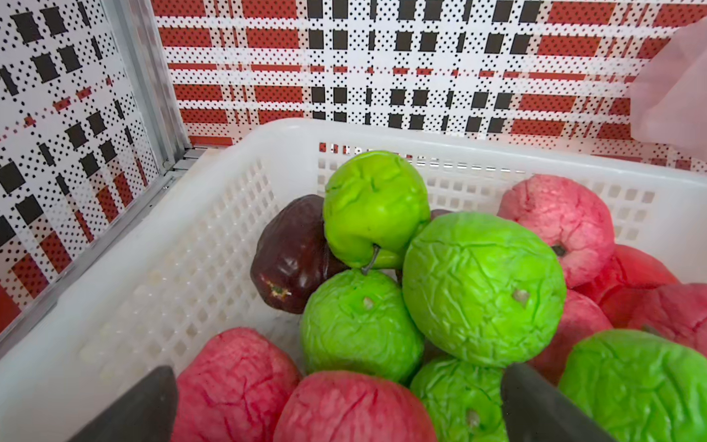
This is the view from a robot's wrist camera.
Input: Which one is deeper in the image, the apples at (483,288) or point (246,205)?
Output: I think point (246,205).
Input: How far back from the lens is point (481,175)? A rough figure will do.
Output: 10 inches.
Input: Which is farther from the spot the photo was taken from, the basket at (218,231) or point (103,421)?
Output: The basket at (218,231) is farther.
Input: Which one is deeper in the image, point (78,49) or point (571,51)?
Output: My answer is point (571,51).
Input: Distance from the basket at (218,231) to the apples at (483,288)? A rough figure will do.
Output: It comes to 6 inches.
Input: i need the depth for point (438,377)
A rough figure will do.
Output: Close to 7 inches.
Input: Distance from camera to point (306,1): does it exceed 8 inches?
Output: yes
